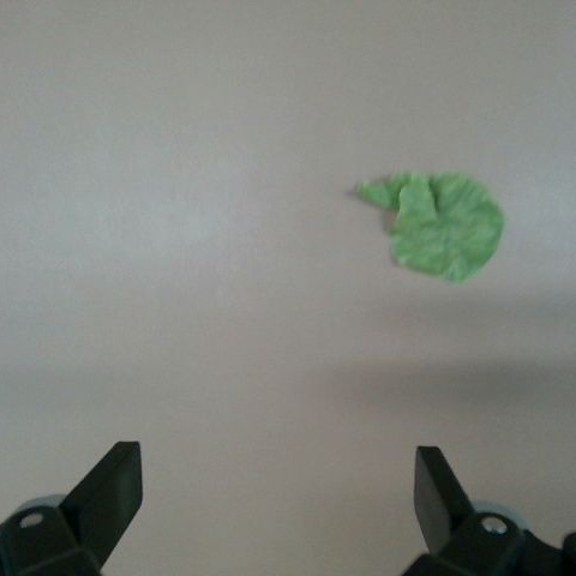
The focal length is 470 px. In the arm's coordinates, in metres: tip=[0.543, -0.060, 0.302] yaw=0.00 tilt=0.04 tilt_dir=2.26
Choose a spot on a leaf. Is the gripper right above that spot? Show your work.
Leaf: at (447, 228)
Going straight down, the gripper lands at: (307, 337)
Gap right in the picture: about 0.139 m
Gap up in the picture: about 0.107 m
Picture right, in the arm's axes = (cos(yaw), sin(yaw)) = (cos(0.00), sin(0.00)) = (1.000, 0.000)
Picture up, in the arm's axes = (-sin(yaw), cos(yaw)) = (0.000, 1.000)
Move = gap right * picture right + gap up * picture up = 0.139 * (1.000, 0.000) + 0.107 * (0.000, 1.000) = (0.139, 0.107) m
Target = tip + move = (0.543, -0.060) + (0.139, 0.107) = (0.682, 0.047) m
Distance to move = sqrt(0.139^2 + 0.107^2) = 0.175 m
Lined up (within 0.02 m)? 0.175 >= 0.02, so no
